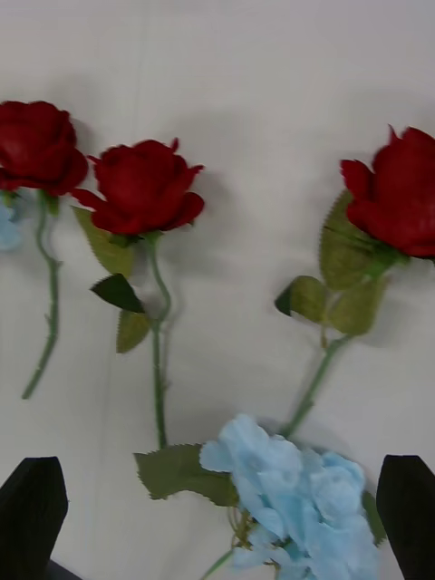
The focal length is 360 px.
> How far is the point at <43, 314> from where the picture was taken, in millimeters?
Approximately 369mm.
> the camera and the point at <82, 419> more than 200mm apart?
Yes
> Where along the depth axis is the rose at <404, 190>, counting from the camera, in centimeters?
18.2cm or so.
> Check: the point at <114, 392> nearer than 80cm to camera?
Yes
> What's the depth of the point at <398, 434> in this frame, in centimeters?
It's roughly 25.4cm from the lens.
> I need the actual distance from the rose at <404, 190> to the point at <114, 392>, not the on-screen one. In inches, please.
Roughly 11.7in in a straight line.
